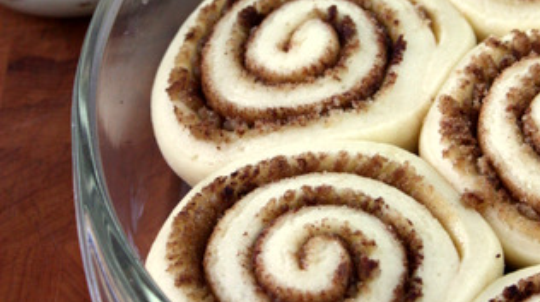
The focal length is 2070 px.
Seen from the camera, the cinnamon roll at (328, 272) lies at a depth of 0.475 m.
